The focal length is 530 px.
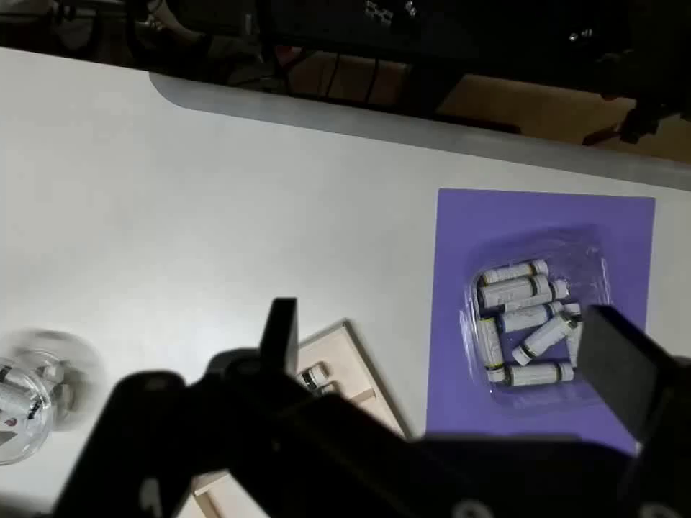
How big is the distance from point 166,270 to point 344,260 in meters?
0.21

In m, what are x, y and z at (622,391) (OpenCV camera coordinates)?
(0.071, 0.034, 0.136)

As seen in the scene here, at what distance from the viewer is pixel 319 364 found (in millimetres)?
627

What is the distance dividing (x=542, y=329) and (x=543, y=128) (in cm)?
94.3

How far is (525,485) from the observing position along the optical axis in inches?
3.37

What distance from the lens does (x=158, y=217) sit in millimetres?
618

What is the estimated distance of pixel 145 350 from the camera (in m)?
0.63

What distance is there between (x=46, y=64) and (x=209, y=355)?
384mm

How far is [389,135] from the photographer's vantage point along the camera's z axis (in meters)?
0.62

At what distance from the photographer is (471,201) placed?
2.039 feet

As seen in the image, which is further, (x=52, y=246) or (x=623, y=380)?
(x=52, y=246)

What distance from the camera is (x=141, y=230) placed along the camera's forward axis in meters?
0.62

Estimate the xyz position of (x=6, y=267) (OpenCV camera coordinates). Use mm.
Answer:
(-397, 10, 619)

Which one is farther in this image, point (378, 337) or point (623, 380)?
point (378, 337)

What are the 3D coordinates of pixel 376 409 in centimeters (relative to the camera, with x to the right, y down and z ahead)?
(3.7, 18.0, 63.1)

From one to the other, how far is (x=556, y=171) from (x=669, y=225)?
0.495 ft

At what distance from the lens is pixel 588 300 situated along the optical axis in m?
0.63

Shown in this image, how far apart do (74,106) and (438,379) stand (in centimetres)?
53.3

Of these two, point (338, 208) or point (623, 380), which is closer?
point (623, 380)

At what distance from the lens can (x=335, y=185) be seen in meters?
0.62

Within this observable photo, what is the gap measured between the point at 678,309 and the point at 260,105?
554mm
